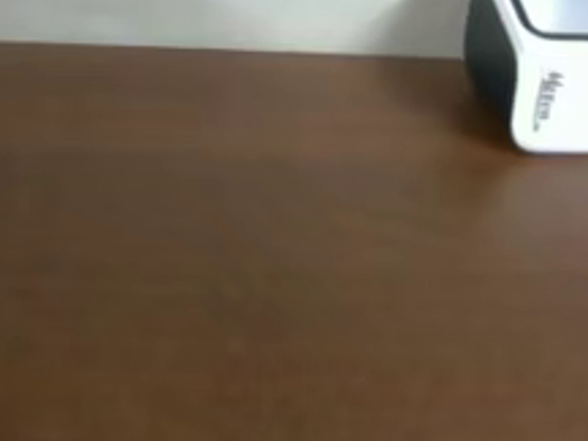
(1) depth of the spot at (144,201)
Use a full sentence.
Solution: The spot at (144,201) is at a depth of 450 millimetres.
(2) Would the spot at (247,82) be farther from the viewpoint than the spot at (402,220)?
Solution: Yep
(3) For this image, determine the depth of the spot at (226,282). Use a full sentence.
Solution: Measured from the camera, the spot at (226,282) is 402 millimetres away.
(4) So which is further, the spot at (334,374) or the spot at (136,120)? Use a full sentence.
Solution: Out of the spot at (334,374) and the spot at (136,120), the one further from the camera is the spot at (136,120).
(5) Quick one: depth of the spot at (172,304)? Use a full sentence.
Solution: The depth at the spot at (172,304) is 384 millimetres.
